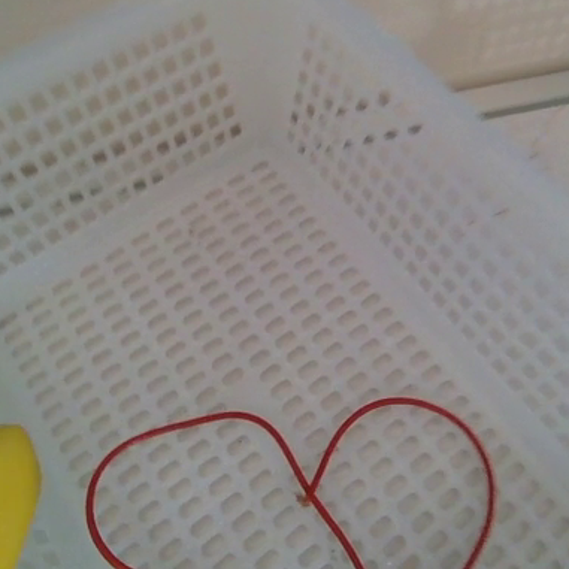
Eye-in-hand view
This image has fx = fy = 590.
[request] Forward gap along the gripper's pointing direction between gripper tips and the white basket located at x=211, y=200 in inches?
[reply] 9.4
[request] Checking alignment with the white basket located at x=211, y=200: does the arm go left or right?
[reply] left
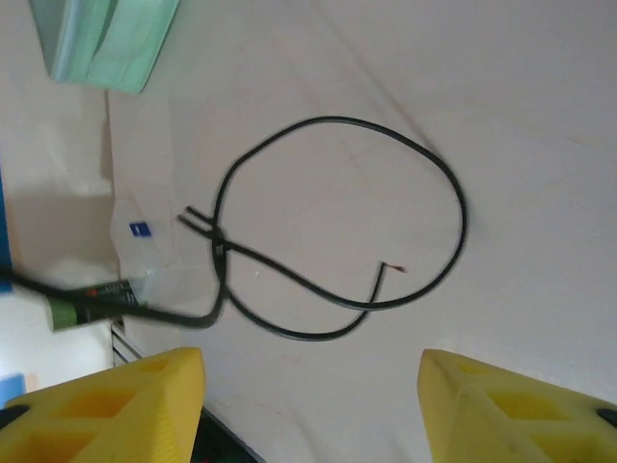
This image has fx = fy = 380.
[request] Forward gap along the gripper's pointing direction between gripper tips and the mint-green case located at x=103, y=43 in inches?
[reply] 12.9
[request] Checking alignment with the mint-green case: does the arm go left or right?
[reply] left
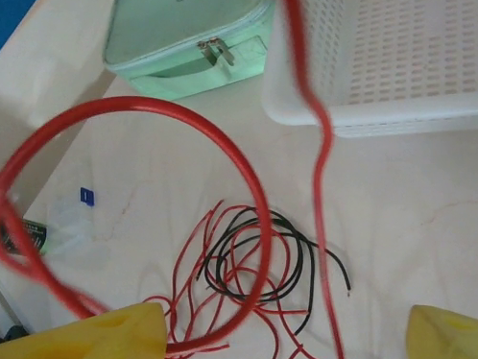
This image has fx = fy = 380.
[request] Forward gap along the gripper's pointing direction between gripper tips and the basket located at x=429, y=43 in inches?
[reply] 13.5
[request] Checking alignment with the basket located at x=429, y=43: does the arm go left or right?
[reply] right
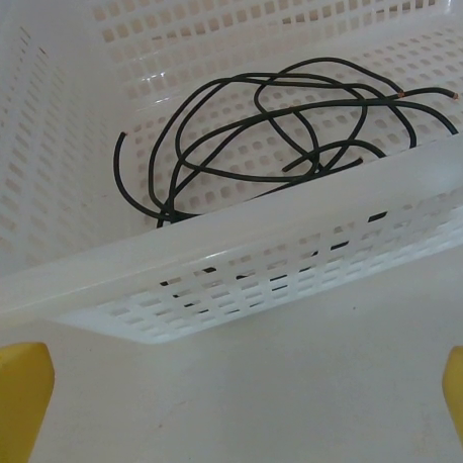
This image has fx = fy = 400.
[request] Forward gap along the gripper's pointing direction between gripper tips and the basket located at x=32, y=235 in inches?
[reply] 2.6
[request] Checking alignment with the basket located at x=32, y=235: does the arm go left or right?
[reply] left
